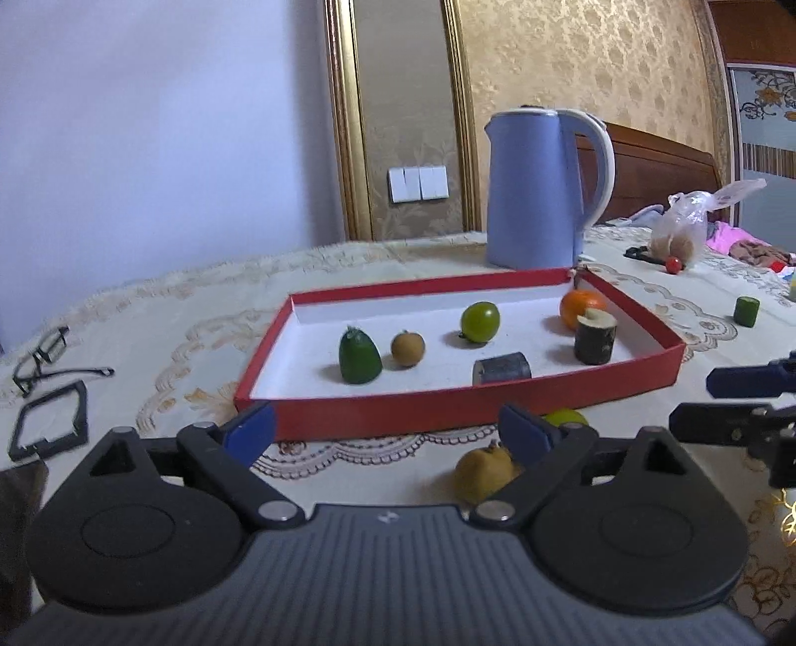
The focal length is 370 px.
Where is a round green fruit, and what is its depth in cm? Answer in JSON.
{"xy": [479, 322], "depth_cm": 29.7}
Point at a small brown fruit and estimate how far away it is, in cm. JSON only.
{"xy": [408, 348], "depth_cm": 27.6}
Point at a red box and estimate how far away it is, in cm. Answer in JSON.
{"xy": [447, 407], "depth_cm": 20.3}
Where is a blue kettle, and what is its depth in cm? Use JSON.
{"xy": [537, 188], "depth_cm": 44.7}
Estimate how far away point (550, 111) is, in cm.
41.5
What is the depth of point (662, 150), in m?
1.29
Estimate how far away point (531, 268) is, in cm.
48.6
